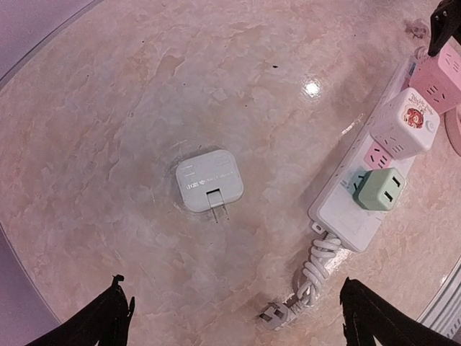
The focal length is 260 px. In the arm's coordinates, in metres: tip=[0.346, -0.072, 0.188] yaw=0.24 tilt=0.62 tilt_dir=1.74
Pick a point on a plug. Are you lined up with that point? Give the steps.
Plug: at (274, 317)
Where the gripper would land if lowered vertically: (225, 246)
Offset right in the image ~ 0.052 m
Offset up in the image ~ -0.082 m
Image right, in the arm's axes = (cos(yaw), sin(yaw)) = (cos(0.24), sin(0.24)) = (0.971, 0.238)
Image up, in the arm's axes = (-sin(yaw), cos(yaw)) = (-0.238, 0.971)
Move = offset right * image right + offset up * image up = 0.052 * (0.971, 0.238) + (-0.082) * (-0.238, 0.971) = (0.070, -0.067) m
New position = tip + move = (0.346, -0.072) + (0.070, -0.067) = (0.416, -0.139) m
Length of the move = sqrt(0.070**2 + (-0.067)**2) = 0.097 m
Lined up (within 0.02 m)? 0.097 >= 0.02, so no
